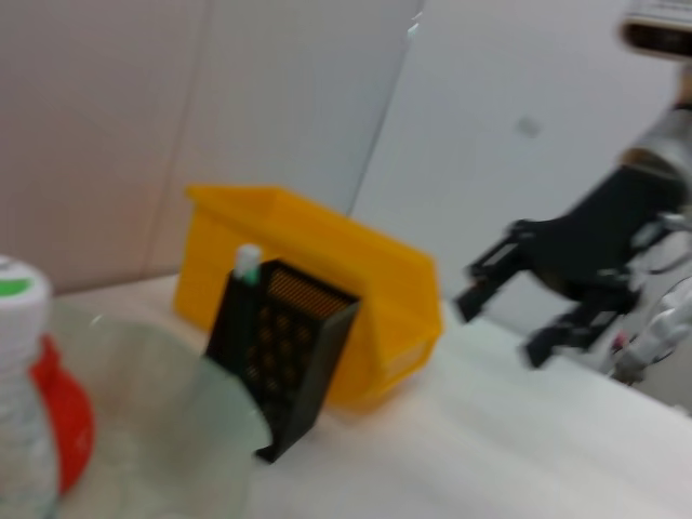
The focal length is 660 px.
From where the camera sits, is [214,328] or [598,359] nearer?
[214,328]

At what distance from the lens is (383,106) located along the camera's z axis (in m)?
0.935

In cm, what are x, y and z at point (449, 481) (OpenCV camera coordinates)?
(8.0, 15.9, 47.9)

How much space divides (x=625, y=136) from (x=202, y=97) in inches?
20.58

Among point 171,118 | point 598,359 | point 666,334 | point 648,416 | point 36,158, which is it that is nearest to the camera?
point 36,158

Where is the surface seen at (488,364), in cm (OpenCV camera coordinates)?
(16.6, 11.4, 73.4)

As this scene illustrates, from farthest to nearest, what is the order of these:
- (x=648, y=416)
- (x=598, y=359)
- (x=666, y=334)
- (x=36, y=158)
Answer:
(x=666, y=334), (x=598, y=359), (x=648, y=416), (x=36, y=158)

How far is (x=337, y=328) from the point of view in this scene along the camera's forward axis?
42.8cm

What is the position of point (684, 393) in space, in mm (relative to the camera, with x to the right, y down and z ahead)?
(1287, 487, 2475)

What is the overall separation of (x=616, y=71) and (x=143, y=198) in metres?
0.588

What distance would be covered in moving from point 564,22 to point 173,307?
0.601 m

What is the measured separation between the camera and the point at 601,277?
0.371 metres

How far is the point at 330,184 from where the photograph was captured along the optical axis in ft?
2.951

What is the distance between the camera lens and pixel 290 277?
47.7 centimetres

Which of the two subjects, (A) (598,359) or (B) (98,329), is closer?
(B) (98,329)

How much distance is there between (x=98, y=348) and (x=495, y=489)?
0.299m

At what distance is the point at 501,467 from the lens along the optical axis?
526 mm

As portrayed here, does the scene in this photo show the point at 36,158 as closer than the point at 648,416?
Yes

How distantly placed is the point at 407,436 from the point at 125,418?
22.2 cm

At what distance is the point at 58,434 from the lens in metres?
0.320

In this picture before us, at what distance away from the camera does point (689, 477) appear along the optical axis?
2.064ft

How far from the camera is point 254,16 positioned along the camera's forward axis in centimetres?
62.5

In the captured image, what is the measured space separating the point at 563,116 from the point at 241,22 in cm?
44.4
